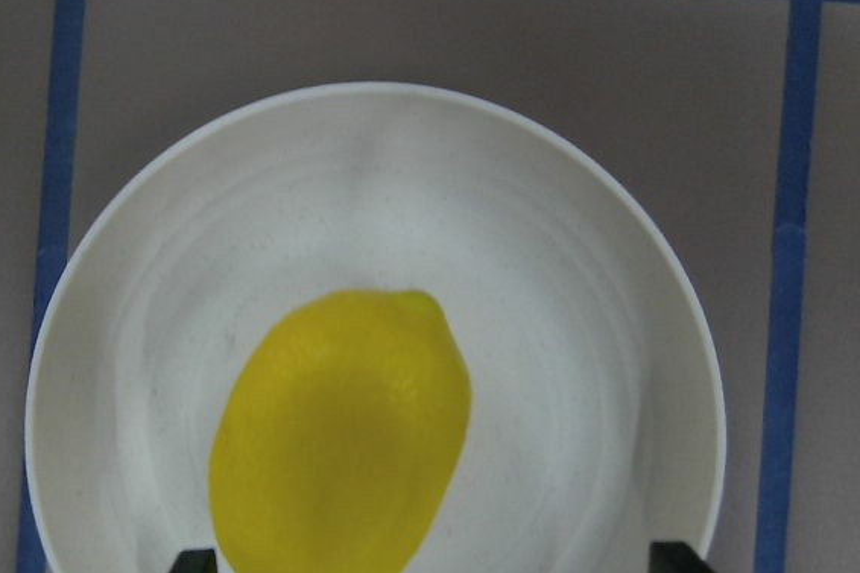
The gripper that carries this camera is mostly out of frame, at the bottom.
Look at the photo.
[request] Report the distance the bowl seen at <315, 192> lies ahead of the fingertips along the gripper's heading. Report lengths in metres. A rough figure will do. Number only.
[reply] 0.07
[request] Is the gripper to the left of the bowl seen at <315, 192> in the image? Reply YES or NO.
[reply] NO.
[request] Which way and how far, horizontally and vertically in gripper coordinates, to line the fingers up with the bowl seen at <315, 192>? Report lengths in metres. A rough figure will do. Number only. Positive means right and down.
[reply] -0.03, -0.09
